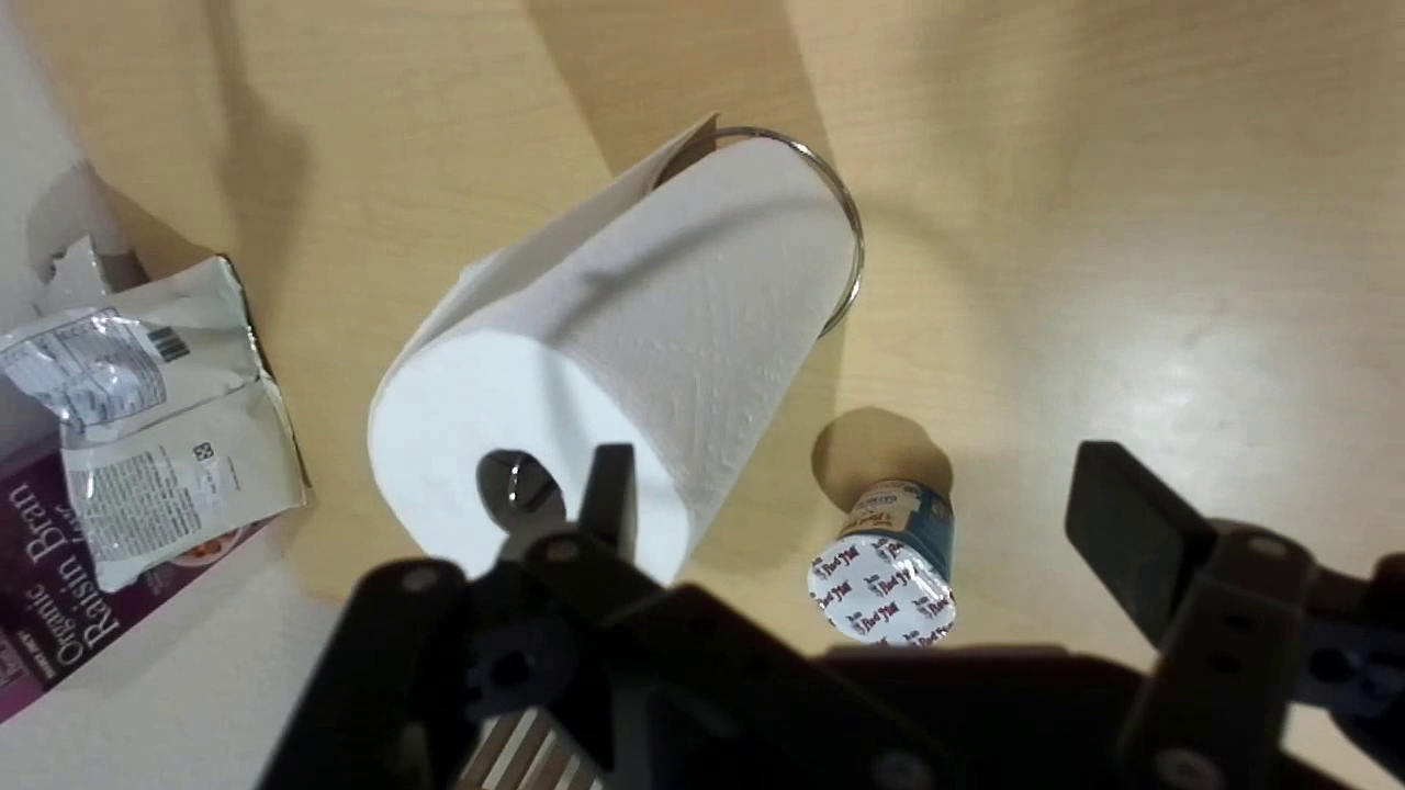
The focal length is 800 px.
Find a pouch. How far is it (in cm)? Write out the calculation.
Position in the image: (180, 467)
Edge pixels: (106, 297), (217, 538)
Apparent size = √((217 - 106)² + (538 - 297)²) = 265 px
True size ≈ 25.7 cm
Distance = focal length · true size / apparent size = 800 · 25.7 / 265 = 77.6 cm
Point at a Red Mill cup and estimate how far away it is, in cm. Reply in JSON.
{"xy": [883, 586], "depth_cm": 52.5}
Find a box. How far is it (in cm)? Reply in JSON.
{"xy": [66, 598], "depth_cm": 75.6}
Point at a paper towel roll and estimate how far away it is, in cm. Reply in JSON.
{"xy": [631, 339], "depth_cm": 29.5}
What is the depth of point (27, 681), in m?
0.74
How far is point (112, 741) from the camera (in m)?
0.85
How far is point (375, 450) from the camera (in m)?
0.32
